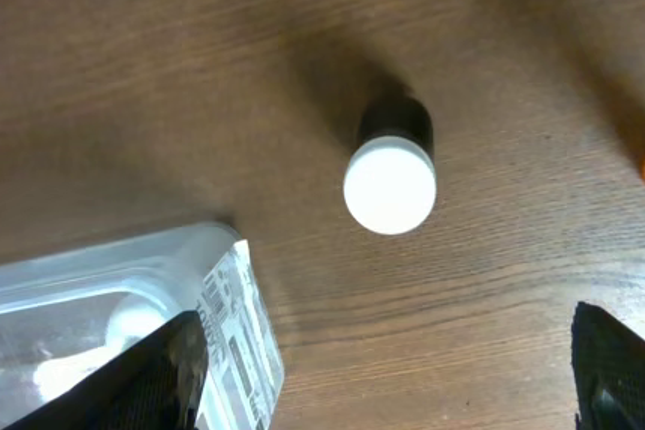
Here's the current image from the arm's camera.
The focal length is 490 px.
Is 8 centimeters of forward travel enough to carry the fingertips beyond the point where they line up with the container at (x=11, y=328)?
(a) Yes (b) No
(b)
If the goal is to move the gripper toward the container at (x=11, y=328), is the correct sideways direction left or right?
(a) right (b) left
(b)
